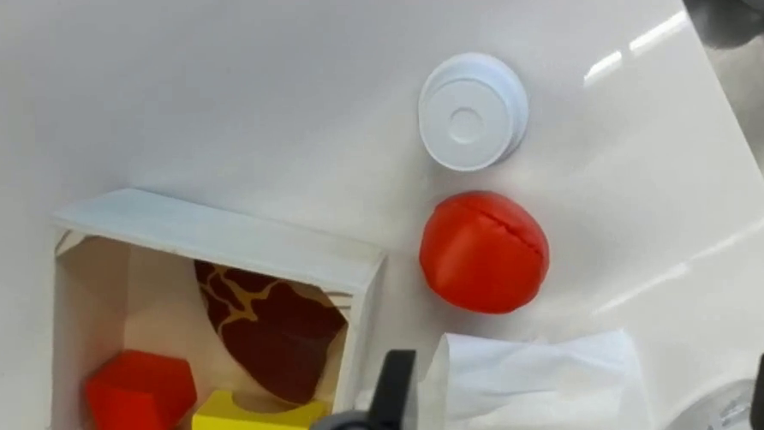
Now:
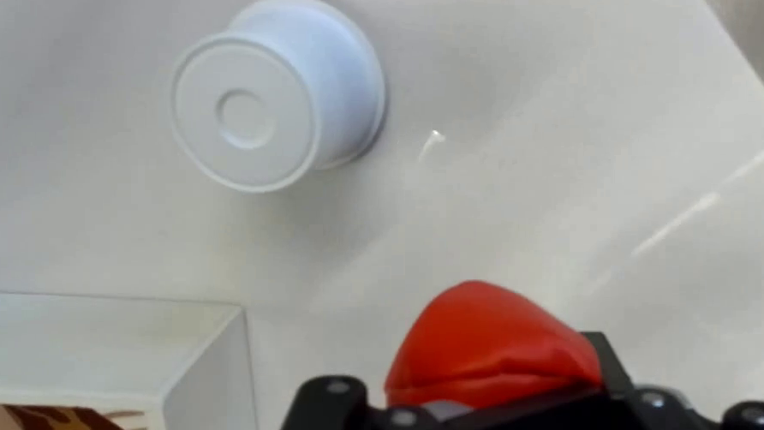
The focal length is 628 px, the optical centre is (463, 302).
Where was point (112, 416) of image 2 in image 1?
[330, 294]
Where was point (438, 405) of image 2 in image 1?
moved
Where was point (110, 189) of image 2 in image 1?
[321, 153]
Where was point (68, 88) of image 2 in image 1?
[317, 82]
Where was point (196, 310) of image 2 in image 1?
[357, 246]
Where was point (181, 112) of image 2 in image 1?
[428, 114]
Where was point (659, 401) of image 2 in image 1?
on the gripper
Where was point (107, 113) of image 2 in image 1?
[337, 103]
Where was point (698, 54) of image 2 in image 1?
[722, 141]
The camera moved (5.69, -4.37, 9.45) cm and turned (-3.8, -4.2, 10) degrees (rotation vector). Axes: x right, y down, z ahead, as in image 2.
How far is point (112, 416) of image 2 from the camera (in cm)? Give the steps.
Match in image 1: (330, 294)
Lens distortion: small
Corrected for the turn = (330, 294) rotated by (3.8, 4.2, -10) degrees = (374, 272)
Disparity in x = 374 − 112 = 262 px
Pixels from centre = 374 − 463 = -89 px
Depth = (focal length × move right − pixels from centre × move ahead) / disparity = (628 × 5.69 − (-89) × 9.45) / 262 = (3573.32 − (-841.05)) / 262 = 4414.37 / 262 = 16.8 cm
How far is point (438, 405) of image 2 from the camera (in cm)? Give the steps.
Match in image 1: it moved, so can't triangulate
Estimated depth ≈ 13.8 cm
